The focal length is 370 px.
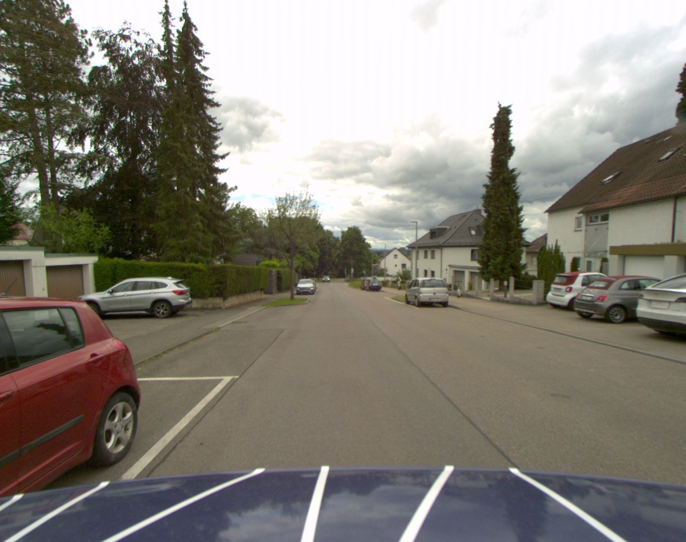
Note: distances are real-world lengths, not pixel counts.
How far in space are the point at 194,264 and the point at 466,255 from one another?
3659 centimetres

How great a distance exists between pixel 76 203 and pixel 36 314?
1327 cm

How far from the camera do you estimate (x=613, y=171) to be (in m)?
26.4

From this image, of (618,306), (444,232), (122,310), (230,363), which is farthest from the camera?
(444,232)

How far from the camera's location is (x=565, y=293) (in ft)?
50.5

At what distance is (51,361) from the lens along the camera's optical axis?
284cm

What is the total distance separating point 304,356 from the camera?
25.9 ft

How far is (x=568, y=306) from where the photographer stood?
15137 mm

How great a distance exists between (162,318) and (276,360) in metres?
8.74

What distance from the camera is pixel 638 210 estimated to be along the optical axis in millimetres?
19795

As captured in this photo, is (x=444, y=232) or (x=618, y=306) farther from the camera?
(x=444, y=232)

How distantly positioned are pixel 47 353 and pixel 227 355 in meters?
5.30

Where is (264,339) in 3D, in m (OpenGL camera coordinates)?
(-2.25, -1.94, -10.21)

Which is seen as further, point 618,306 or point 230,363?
point 618,306

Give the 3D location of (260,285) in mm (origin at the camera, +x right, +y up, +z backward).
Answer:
(-6055, -1062, -26132)

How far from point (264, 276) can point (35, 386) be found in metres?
25.7

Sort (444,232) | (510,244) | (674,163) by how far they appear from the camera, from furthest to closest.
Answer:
1. (444,232)
2. (510,244)
3. (674,163)

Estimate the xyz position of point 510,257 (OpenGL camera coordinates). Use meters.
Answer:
(10.99, 0.84, -24.97)

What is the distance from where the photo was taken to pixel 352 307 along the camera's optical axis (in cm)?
2010

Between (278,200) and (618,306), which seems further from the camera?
(278,200)

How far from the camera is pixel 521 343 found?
9368 millimetres

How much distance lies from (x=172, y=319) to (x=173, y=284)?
1.46m

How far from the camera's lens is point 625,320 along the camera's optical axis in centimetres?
1195
